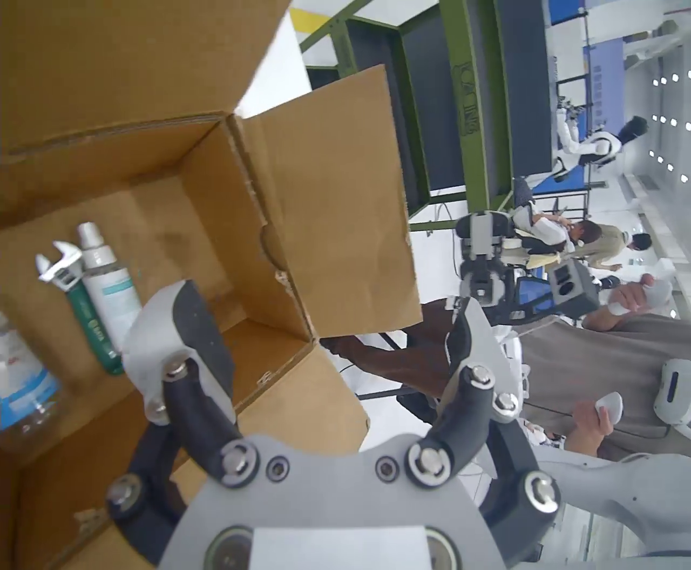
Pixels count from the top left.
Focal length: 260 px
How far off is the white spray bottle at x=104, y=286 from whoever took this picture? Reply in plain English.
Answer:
The camera is separated from the white spray bottle at x=104, y=286 by 24.9 centimetres.
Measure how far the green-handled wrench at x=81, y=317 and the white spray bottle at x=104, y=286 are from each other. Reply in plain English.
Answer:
The green-handled wrench at x=81, y=317 and the white spray bottle at x=104, y=286 sit about 4.6 centimetres from each other.
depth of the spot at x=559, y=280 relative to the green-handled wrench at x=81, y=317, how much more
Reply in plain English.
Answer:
The offset in depth of the spot at x=559, y=280 relative to the green-handled wrench at x=81, y=317 is 4.2 centimetres.
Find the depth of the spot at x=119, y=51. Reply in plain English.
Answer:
The distance between the camera and the spot at x=119, y=51 comes out to 10.5 centimetres.
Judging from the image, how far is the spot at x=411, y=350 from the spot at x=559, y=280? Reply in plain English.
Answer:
Measured point to point, the spot at x=411, y=350 and the spot at x=559, y=280 are 80.2 centimetres apart.
